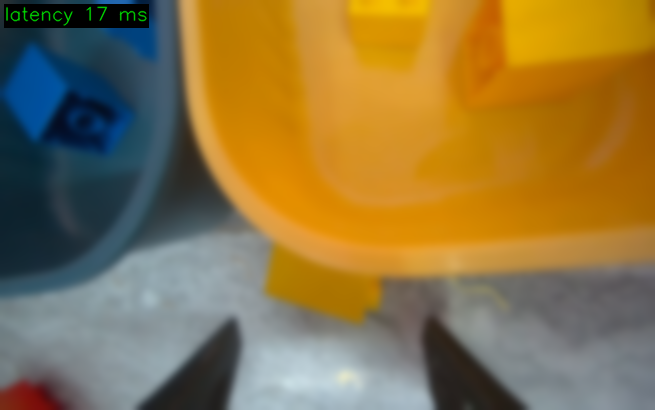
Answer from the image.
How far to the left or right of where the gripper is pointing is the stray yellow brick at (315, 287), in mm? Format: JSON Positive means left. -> {"left_mm": 4}
